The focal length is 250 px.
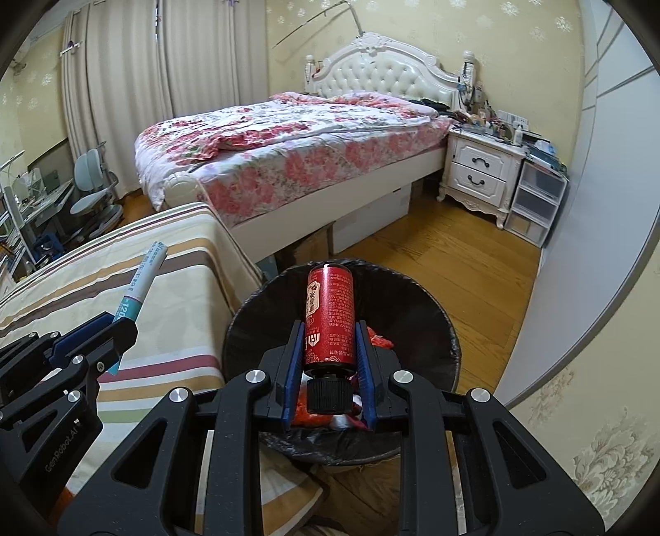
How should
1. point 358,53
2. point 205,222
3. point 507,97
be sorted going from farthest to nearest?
point 358,53 → point 507,97 → point 205,222

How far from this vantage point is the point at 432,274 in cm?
112.8

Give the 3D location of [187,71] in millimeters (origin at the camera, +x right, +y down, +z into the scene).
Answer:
(-1514, -2063, 1766)

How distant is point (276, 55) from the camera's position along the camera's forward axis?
91.44 inches

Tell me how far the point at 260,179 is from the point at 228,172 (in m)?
0.108

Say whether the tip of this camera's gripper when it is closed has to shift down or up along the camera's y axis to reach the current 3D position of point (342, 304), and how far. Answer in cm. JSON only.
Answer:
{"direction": "up", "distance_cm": 1.9}

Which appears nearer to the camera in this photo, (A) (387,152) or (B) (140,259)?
(B) (140,259)

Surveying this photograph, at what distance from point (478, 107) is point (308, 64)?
6.323 ft

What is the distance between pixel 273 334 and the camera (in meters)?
0.332

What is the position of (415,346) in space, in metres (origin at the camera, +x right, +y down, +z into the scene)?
(0.110, 0.105, 0.308)

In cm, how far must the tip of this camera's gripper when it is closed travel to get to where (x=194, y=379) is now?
12.3

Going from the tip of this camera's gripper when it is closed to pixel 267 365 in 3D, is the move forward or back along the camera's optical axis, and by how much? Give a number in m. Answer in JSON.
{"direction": "back", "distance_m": 0.044}

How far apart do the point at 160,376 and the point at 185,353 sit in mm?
31

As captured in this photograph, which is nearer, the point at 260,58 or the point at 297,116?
the point at 297,116

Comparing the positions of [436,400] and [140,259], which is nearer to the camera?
[436,400]

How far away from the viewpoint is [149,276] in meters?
0.130

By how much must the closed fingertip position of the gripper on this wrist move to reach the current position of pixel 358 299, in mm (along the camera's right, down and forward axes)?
(40, 14, 251)

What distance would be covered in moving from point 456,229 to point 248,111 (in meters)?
1.856

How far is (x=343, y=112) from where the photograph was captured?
1152 millimetres

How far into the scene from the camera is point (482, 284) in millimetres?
1057

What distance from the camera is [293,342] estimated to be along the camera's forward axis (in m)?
0.097

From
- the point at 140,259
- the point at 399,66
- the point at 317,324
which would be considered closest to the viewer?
the point at 317,324

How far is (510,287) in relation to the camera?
40.58 inches

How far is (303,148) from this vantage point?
751 millimetres

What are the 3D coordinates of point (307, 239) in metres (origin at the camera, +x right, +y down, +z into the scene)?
(-0.092, -0.107, 1.012)

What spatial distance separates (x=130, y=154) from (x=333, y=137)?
241.7 cm

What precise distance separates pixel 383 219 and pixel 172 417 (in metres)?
1.391
